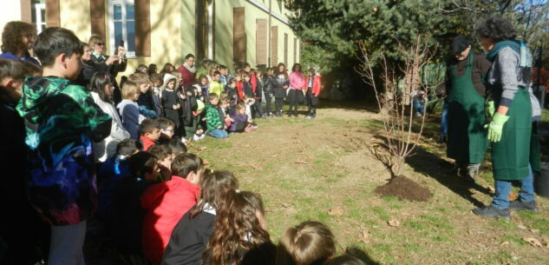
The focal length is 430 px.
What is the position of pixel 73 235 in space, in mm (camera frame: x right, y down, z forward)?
(-1214, 623, 2611)

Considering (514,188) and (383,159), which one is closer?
(514,188)

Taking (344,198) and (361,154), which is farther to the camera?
(361,154)

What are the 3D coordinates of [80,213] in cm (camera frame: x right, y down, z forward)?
(-116, 48, 258)

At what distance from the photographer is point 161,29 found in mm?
12586

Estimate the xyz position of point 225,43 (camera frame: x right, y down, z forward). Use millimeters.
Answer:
(-1796, -3245, 15719)

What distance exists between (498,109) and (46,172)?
419 cm

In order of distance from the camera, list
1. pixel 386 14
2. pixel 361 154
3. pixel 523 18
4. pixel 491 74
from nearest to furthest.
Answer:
pixel 491 74 < pixel 361 154 < pixel 523 18 < pixel 386 14

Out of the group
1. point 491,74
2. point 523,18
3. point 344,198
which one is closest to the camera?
point 491,74

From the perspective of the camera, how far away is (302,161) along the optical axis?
7492 millimetres

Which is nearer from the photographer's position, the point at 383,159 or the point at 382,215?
the point at 382,215

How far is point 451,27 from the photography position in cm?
1364

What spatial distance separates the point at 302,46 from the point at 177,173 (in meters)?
23.0

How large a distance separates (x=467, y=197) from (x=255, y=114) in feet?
29.0

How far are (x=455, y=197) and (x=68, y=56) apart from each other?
4.81m

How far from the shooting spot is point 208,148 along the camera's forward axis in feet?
28.4

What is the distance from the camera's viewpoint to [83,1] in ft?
42.0

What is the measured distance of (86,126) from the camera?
2619mm

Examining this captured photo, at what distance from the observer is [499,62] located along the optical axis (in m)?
4.49

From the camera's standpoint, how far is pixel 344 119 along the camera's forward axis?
46.8ft

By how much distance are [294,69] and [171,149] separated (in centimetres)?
950

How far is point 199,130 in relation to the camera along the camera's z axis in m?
9.73

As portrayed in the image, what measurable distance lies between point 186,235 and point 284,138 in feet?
22.9
